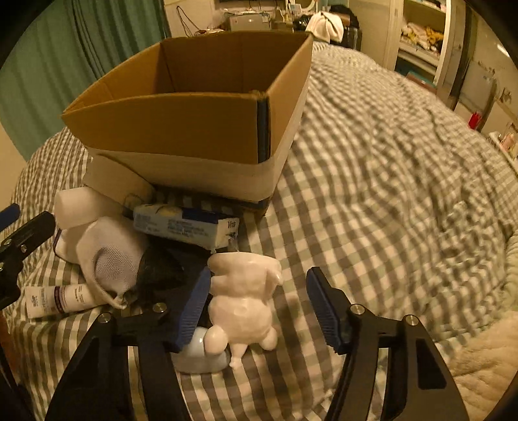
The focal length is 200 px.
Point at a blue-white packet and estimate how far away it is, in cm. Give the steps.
Pixel: (187, 226)
Endpoints: (181, 242), (188, 208)
Span in pixels = √((188 − 181)² + (242 − 208)²) = 35 px
Actual span ≈ 2.3 cm
Distance from the camera = focal length × actual span / span in pixels = 200 × 2.3 / 35 = 13.1 cm
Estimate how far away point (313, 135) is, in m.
0.212
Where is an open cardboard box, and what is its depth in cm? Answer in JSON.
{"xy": [181, 126], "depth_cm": 9.4}
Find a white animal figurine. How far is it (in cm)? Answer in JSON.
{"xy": [245, 301], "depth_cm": 10.8}
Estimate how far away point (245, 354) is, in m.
0.118
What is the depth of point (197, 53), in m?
0.196
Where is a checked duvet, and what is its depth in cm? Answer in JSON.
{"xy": [388, 181], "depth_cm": 18.5}
